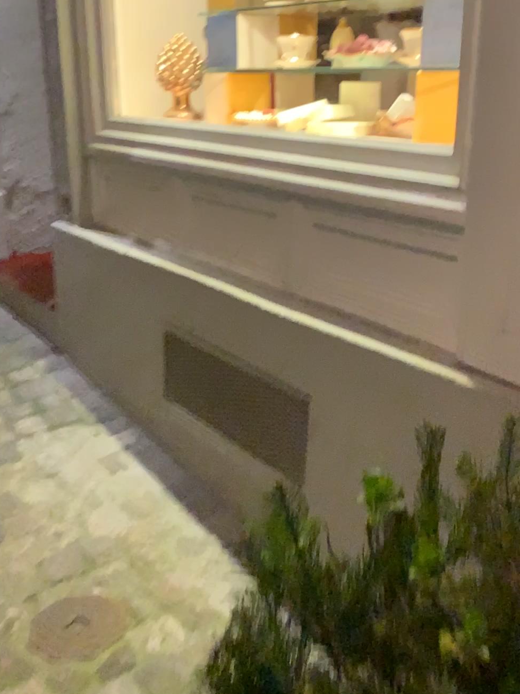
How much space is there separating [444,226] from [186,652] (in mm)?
965

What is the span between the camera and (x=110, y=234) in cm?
261

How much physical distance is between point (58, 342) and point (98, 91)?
2.85 ft

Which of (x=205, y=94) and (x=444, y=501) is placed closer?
(x=444, y=501)

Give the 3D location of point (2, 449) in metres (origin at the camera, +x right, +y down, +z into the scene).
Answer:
(-0.72, 0.29, 2.38)

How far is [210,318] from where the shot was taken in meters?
2.05

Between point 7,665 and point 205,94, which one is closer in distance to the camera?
point 7,665

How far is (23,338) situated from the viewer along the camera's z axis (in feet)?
10.1

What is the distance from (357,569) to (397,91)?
51.4 inches

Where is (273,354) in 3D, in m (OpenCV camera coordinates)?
(0.03, 0.02, 1.86)

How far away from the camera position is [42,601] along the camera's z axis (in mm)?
1818

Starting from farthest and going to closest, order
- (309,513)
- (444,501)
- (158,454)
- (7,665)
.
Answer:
(158,454) → (309,513) → (7,665) → (444,501)

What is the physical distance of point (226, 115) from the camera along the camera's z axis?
2425mm

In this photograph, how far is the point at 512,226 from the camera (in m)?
1.30

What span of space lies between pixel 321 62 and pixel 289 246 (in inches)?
27.5

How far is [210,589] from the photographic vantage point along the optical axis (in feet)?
6.06

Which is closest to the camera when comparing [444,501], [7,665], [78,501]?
[444,501]

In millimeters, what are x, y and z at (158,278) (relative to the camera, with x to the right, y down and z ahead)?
(-266, -179, 2222)

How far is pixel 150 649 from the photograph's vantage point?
1.68 metres

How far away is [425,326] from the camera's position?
1.55m

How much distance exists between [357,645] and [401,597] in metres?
0.07

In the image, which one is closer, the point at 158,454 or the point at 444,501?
the point at 444,501

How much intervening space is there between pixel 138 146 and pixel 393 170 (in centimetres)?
99
